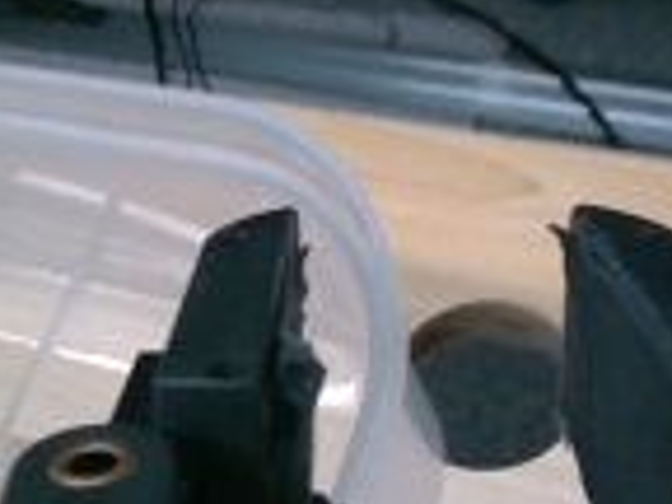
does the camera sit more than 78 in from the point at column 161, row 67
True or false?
False
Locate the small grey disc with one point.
column 492, row 389
